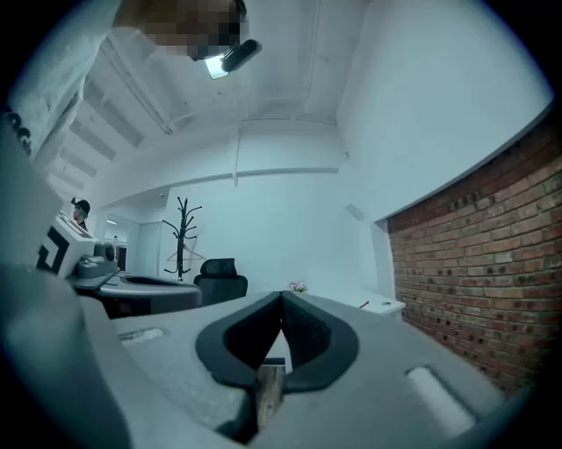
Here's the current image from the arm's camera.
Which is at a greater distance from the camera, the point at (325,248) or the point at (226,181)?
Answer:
point at (226,181)
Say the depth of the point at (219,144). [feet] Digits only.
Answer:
5.8
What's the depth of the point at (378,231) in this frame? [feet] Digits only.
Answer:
4.0
